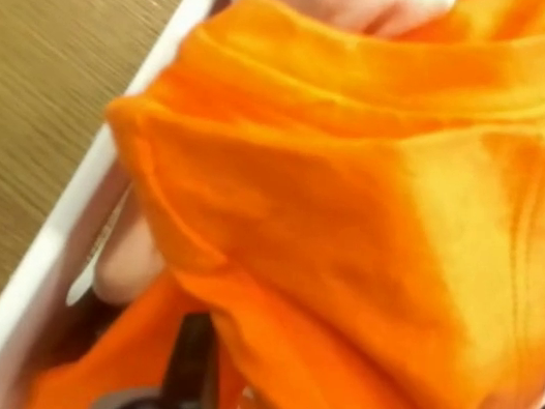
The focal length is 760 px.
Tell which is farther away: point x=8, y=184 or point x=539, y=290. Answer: point x=8, y=184
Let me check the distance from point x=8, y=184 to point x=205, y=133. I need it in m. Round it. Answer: approx. 0.22 m
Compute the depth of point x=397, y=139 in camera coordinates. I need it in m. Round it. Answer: approx. 0.12 m
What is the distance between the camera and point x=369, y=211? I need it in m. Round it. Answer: approx. 0.12 m
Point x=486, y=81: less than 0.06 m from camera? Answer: no
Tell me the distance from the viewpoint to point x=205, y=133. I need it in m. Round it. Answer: approx. 0.13 m
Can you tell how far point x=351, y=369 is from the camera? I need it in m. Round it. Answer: approx. 0.13 m
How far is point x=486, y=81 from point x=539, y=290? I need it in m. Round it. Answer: approx. 0.04 m
